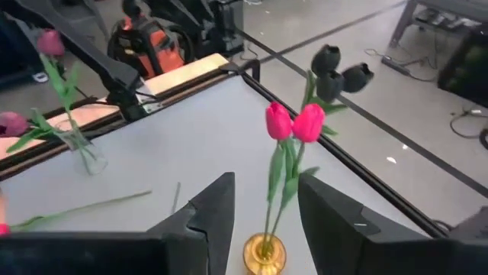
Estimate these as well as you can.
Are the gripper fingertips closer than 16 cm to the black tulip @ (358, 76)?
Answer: No.
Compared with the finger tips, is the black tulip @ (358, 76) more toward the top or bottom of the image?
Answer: Top.
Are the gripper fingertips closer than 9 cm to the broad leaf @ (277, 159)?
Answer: No.
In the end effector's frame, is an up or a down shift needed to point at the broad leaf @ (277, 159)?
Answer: Down.
